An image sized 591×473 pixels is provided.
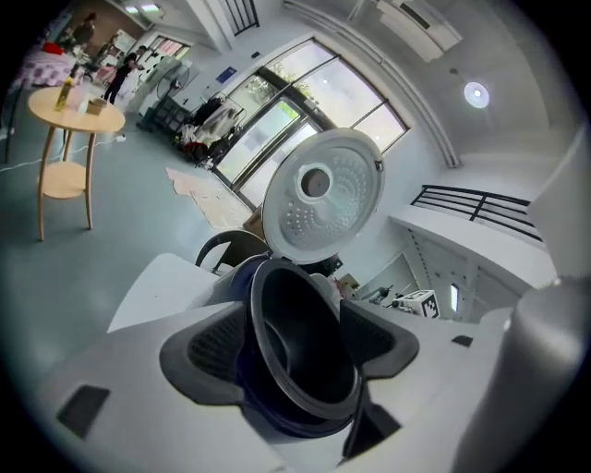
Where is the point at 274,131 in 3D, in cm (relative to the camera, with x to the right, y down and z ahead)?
(-44.4, -233.5, 278.0)

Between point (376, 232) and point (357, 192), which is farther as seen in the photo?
point (376, 232)

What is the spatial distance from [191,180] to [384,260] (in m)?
4.830

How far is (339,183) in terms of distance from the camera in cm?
22.8

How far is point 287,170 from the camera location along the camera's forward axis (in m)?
0.170

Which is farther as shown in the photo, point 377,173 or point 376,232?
point 376,232

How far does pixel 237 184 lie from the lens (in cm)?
310.9

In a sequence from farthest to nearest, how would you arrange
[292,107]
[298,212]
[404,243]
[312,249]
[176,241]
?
[404,243], [292,107], [176,241], [312,249], [298,212]

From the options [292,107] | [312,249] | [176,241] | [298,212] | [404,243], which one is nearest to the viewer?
[298,212]

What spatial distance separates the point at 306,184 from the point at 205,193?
2.527 metres

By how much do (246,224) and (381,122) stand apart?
414.2 cm

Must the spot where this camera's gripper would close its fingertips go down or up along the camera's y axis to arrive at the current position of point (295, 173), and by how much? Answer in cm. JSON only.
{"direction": "up", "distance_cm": 13.4}

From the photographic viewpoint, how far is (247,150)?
289.8 cm

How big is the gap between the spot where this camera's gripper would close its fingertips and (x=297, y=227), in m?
0.150

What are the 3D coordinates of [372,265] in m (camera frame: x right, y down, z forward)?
(2.160, 0.884, 3.519)

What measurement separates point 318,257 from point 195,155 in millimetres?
3420

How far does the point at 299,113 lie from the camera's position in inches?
103.83

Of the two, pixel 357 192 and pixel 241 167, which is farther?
pixel 241 167

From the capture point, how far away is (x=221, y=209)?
7.291 ft

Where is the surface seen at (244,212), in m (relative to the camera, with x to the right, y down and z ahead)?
(-1.075, -0.466, 2.908)

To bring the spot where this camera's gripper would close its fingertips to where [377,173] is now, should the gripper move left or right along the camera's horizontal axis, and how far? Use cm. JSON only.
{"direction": "right", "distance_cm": 15.7}

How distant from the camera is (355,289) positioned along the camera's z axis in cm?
372.6

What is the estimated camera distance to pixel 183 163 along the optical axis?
211.5cm

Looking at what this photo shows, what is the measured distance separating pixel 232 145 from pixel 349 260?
13.256ft

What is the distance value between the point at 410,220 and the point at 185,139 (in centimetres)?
503.9

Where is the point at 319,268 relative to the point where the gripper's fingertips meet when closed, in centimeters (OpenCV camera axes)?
(46.2, 58.2, 238.0)

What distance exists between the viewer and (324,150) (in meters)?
0.175
